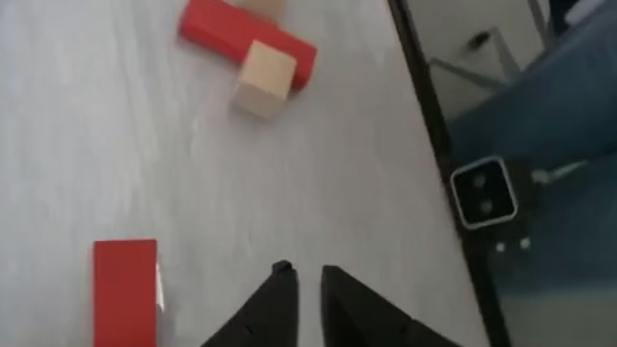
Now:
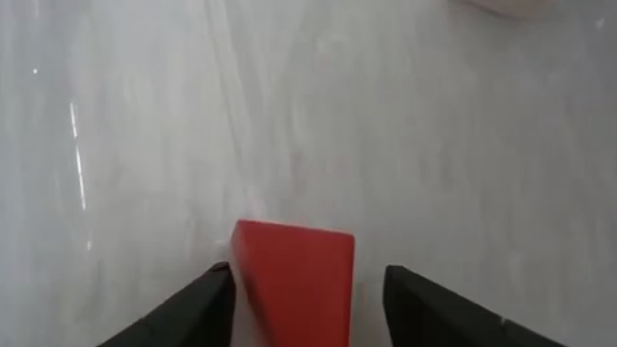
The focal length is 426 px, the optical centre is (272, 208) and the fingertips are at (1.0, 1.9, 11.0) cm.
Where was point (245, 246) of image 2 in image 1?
[99, 259]
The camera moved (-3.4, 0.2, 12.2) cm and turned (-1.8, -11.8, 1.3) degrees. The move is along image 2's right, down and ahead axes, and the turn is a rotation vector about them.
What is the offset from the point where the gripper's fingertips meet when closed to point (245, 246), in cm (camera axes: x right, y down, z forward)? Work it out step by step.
In image 1: (99, 259)
Lens distortion: small
Without the rotation = (99, 259) rotated by (1.8, 11.8, -1.3) degrees = (196, 246)
Parallax in x = 196 - 245 = -49 px
Pixels from centre = 196 - 272 = -76 px
Depth = (focal length · move right - pixels from centre · move ahead) / parallax = (426 · (-3.4) - (-76) · 12.2) / (-49) = (-1448.4 - (-927.2)) / (-49) = -521.2 / (-49) = 10.6 cm
Right of the camera = (x - centre x) · depth / focal length = (245 - 272) · 10.6 / 426 = -0.7 cm
Down from the camera = (y - centre y) · depth / focal length = (246 - 208) · 10.6 / 426 = 0.9 cm
From the fingertips = (right, down, depth) - fingertips = (-0.7, 0.9, 10.6) - (1.0, 1.9, 11.0) = (-1.7, -1.0, -0.4) cm
Would closing now pinch that exact spot? yes
